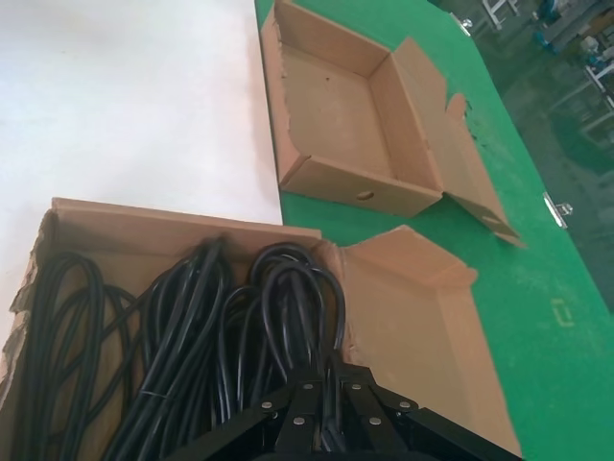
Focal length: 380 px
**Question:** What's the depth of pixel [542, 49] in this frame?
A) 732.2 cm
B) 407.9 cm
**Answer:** B

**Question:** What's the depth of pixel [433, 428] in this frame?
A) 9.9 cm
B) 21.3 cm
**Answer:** A

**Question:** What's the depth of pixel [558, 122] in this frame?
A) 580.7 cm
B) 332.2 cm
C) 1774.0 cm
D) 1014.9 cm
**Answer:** B

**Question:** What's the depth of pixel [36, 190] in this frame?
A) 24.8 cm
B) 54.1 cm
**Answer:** A

